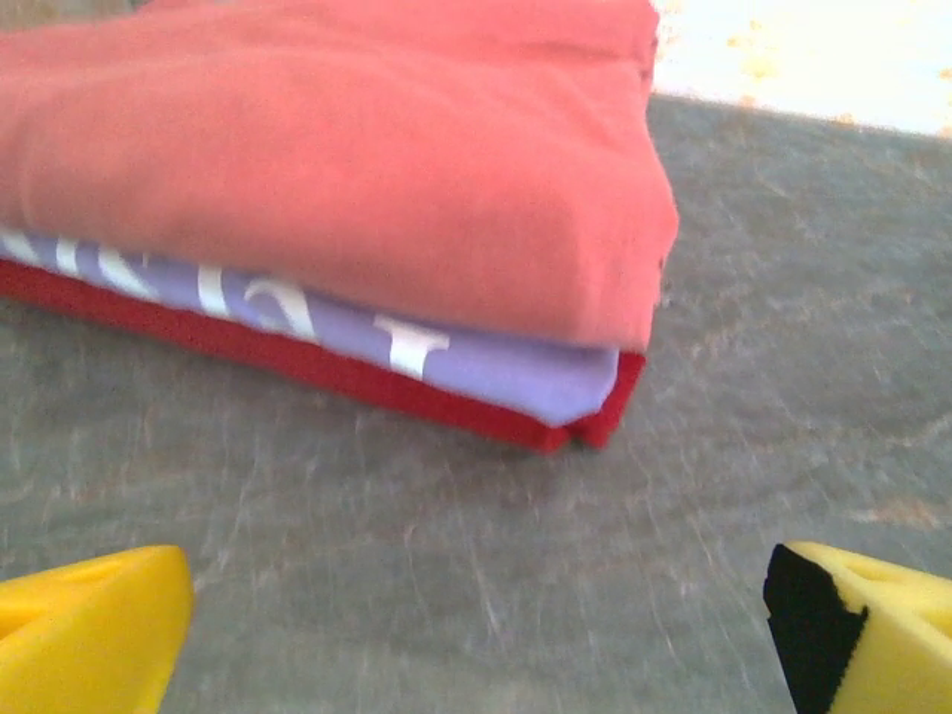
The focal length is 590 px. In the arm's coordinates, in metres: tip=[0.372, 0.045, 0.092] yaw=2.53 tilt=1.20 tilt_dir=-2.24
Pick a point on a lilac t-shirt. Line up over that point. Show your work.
Lilac t-shirt: at (505, 372)
Going straight down, the gripper lands at: (441, 698)
Gap right in the image ~ 0.011 m
Gap up in the image ~ 0.065 m
Image right, in the arm's axes = (cos(yaw), sin(yaw)) = (cos(2.53), sin(2.53)) = (-0.819, 0.574)
Image up, in the arm's axes = (-sin(yaw), cos(yaw)) = (-0.574, -0.819)
Move = gap right * image right + gap up * image up = 0.011 * (-0.819, 0.574) + 0.065 * (-0.574, -0.819) = (-0.046, -0.047) m
Goal = tip + move = (0.372, 0.045) + (-0.046, -0.047) = (0.326, -0.002) m
Distance to move = sqrt((-0.046)**2 + (-0.047)**2) = 0.066 m
Lined up before moving (within 0.02 m)? 0.066 >= 0.02, so no
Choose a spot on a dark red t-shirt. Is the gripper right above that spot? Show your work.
Dark red t-shirt: at (372, 384)
Going straight down, the gripper lands at: (441, 698)
Gap right in the image ~ -0.028 m
Gap up in the image ~ 0.090 m
Image right, in the arm's axes = (cos(yaw), sin(yaw)) = (cos(2.53), sin(2.53)) = (-0.819, 0.574)
Image up, in the arm's axes = (-sin(yaw), cos(yaw)) = (-0.574, -0.819)
Move = gap right * image right + gap up * image up = -0.028 * (-0.819, 0.574) + 0.090 * (-0.574, -0.819) = (-0.029, -0.090) m
Goal = tip + move = (0.372, 0.045) + (-0.029, -0.090) = (0.343, -0.045) m
Distance to move = sqrt((-0.029)**2 + (-0.090)**2) = 0.095 m
Lined up (within 0.02 m)? 0.095 >= 0.02, so no
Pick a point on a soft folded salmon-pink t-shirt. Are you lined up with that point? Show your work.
Soft folded salmon-pink t-shirt: at (342, 164)
Going straight down, the gripper lands at: (441, 698)
Gap right in the image ~ -0.036 m
Gap up in the image ~ 0.105 m
Image right, in the arm's axes = (cos(yaw), sin(yaw)) = (cos(2.53), sin(2.53)) = (-0.819, 0.574)
Image up, in the arm's axes = (-sin(yaw), cos(yaw)) = (-0.574, -0.819)
Move = gap right * image right + gap up * image up = -0.036 * (-0.819, 0.574) + 0.105 * (-0.574, -0.819) = (-0.031, -0.107) m
Goal = tip + move = (0.372, 0.045) + (-0.031, -0.107) = (0.341, -0.062) m
Distance to move = sqrt((-0.031)**2 + (-0.107)**2) = 0.111 m
Lined up (within 0.02 m)? 0.111 >= 0.02, so no
